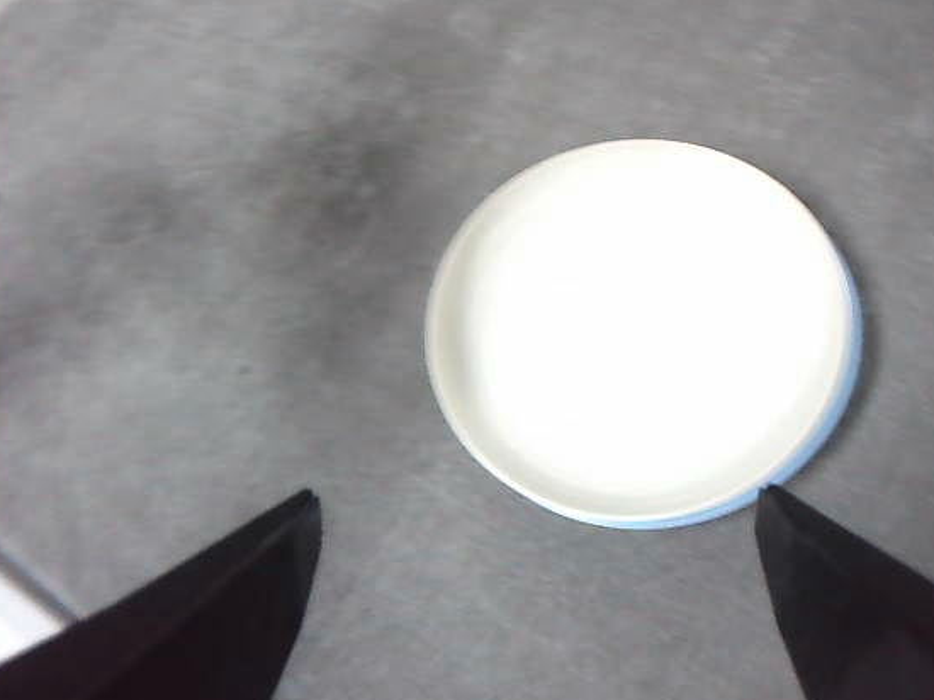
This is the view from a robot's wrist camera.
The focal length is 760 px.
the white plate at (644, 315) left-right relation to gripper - Right.
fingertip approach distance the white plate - 27.3 centimetres.
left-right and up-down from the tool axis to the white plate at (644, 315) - Right by 5.5 centimetres; down by 6.7 centimetres.
